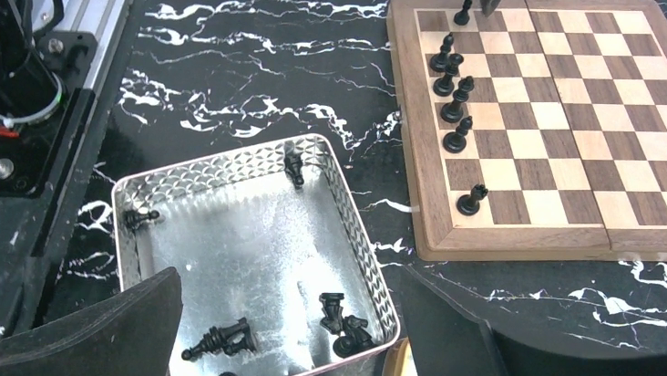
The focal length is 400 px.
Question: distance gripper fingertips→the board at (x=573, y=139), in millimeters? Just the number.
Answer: 327

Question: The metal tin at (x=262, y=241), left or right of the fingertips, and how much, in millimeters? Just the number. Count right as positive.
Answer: -24

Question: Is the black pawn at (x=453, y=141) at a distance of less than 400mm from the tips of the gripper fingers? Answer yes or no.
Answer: Yes

